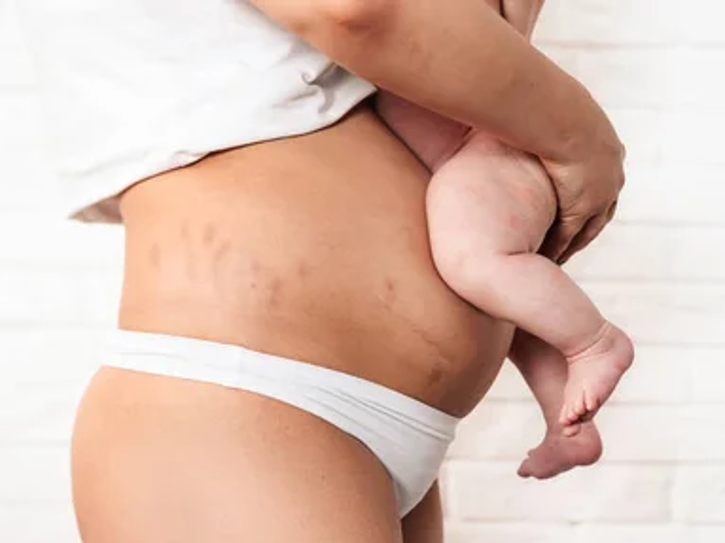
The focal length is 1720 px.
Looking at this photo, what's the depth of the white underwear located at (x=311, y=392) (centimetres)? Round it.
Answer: around 130 centimetres
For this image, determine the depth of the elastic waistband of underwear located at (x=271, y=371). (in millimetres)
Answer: around 1288 millimetres
